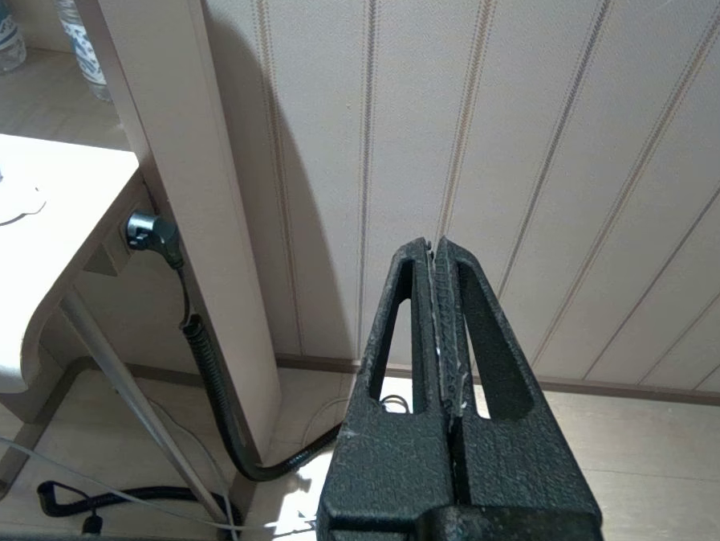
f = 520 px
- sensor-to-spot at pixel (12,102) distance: 544 millimeters.
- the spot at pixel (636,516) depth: 1014 millimeters.
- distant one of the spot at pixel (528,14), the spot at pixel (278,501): The spot at pixel (278,501).
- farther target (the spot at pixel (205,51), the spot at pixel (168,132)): The spot at pixel (205,51).
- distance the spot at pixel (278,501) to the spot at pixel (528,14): 955 millimeters.
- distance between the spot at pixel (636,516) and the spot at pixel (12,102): 1226 millimeters.
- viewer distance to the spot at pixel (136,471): 1077 millimeters.
